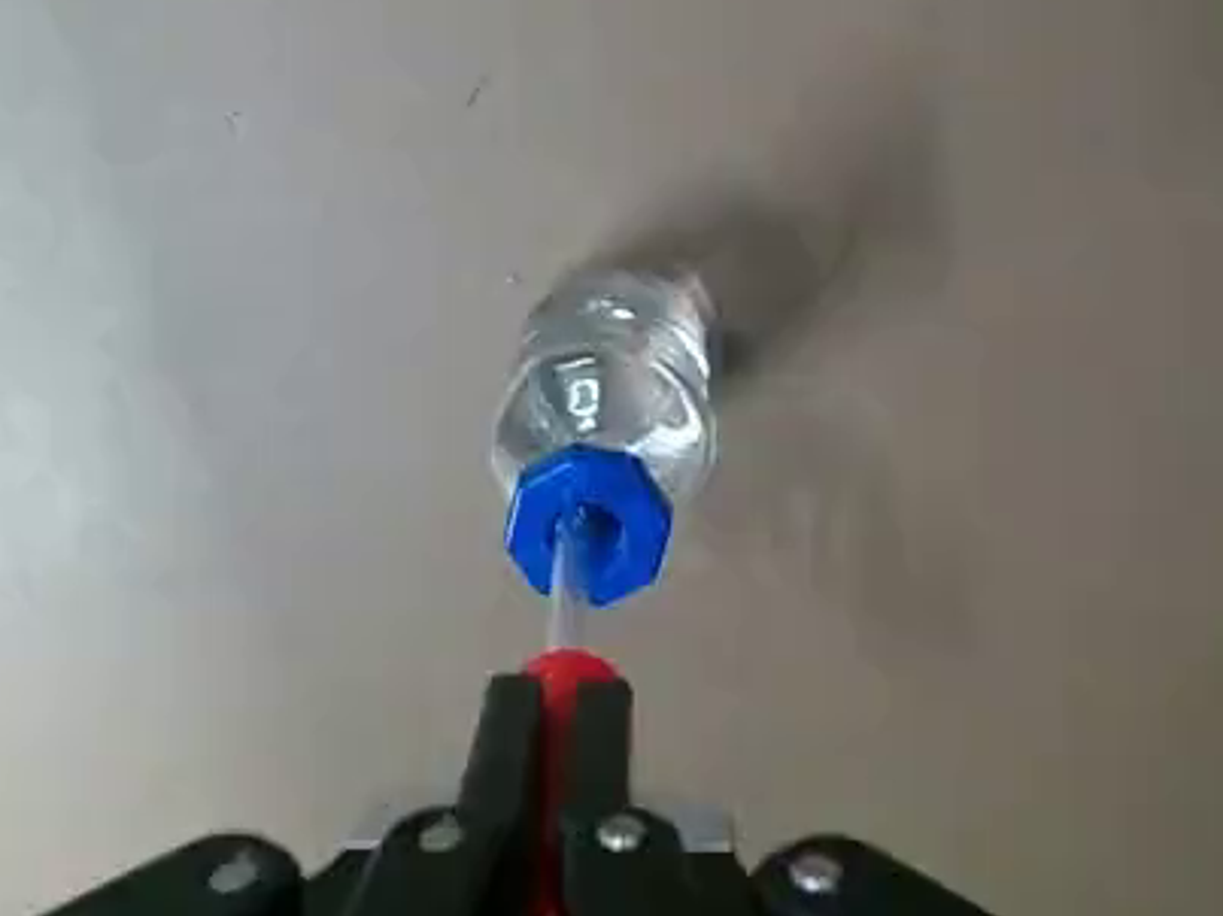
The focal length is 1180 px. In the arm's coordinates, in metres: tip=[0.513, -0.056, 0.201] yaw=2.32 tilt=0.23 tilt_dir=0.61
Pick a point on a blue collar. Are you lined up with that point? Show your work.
Blue collar: at (581, 523)
Going straight down, the gripper lands at: (614, 351)
Gap right in the picture ~ -0.005 m
Gap up in the picture ~ -0.017 m
Picture right, in the arm's axes = (cos(yaw), sin(yaw)) = (cos(2.32), sin(2.32)) = (-0.681, 0.732)
Picture up, in the arm's axes = (-sin(yaw), cos(yaw)) = (-0.732, -0.681)
Move = gap right * picture right + gap up * picture up = -0.005 * (-0.681, 0.732) + (-0.017) * (-0.732, -0.681) = (0.016, 0.008) m
New position = tip + move = (0.513, -0.056) + (0.016, 0.008) = (0.529, -0.048) m
Length of the move = sqrt(0.016**2 + 0.008**2) = 0.018 m
Lined up (within 0.02 m)? 0.018 < 0.02, so yes
